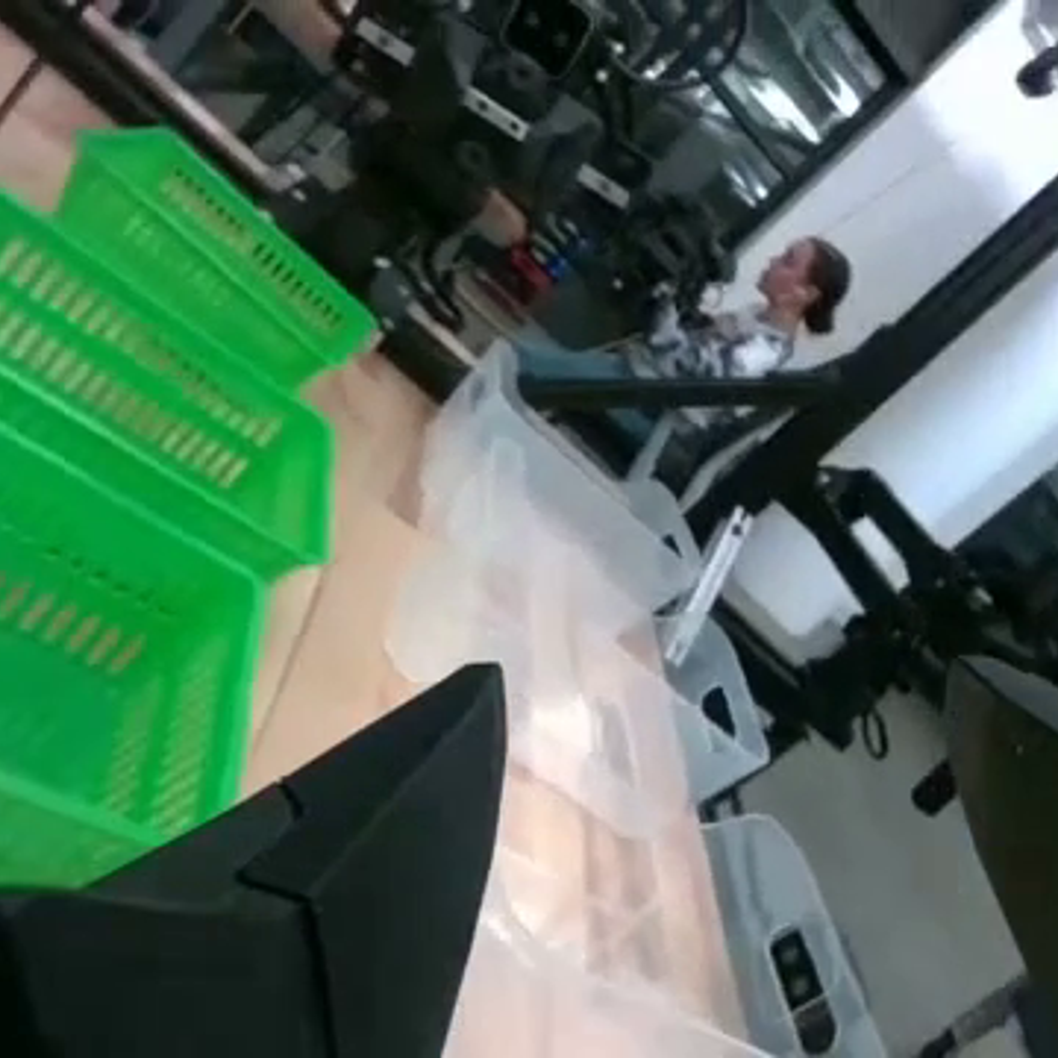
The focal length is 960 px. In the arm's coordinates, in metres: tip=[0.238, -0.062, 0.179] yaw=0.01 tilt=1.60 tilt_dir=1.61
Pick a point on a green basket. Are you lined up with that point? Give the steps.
Green basket: at (13, 318)
Where the gripper would land if lowered straight down: below the image
Gap right in the image ≈ -0.188 m
Gap up in the image ≈ 0.275 m
Image right, in the arm's axes = (cos(yaw), sin(yaw)) = (cos(0.01), sin(0.01)) = (1.000, 0.010)
Image up, in the arm's axes = (-sin(yaw), cos(yaw)) = (-0.010, 1.000)
Move = gap right × image right + gap up × image up = -0.188 × (1.000, 0.010) + 0.275 × (-0.010, 1.000) = (-0.191, 0.273) m
New position = tip + move = (0.238, -0.062) + (-0.191, 0.273) = (0.047, 0.211) m
Length of the move = √((-0.191)² + 0.273²) = 0.333 m
Lined up (within 0.02 m)? 0.333 ≥ 0.02, so no
